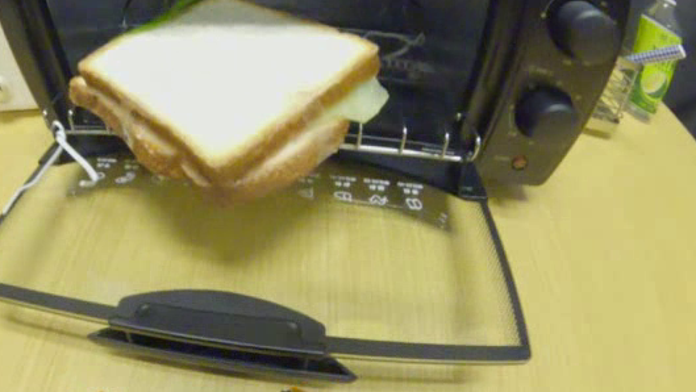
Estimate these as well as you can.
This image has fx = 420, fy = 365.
[INFO] nearer item, the surface at (99, 253) vs the sandwich located at (229, 92): the sandwich located at (229, 92)
[INFO] the surface at (99, 355) camera distance: 16.4 cm
[INFO] the toaster oven located at (536, 59) ↔ the door located at (245, 274) distance: 20.6 cm
[INFO] nearer item, the toaster oven located at (536, 59) vs the surface at (233, 175): the surface at (233, 175)
[INFO] more distant of the surface at (137, 121) / the door located at (245, 274): the door located at (245, 274)
[INFO] the surface at (349, 208) distance to camera: 25.9 cm
[INFO] farther from lens, the surface at (401, 200) or the surface at (208, 59): the surface at (401, 200)
[INFO] straight-line distance the surface at (99, 355) to the sandwich located at (229, 92): 15.6 cm
